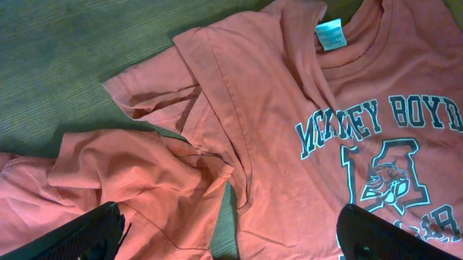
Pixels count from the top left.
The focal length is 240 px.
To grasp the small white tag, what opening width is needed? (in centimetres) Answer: 3.2 cm
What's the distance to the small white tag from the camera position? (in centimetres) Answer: 29.5 cm
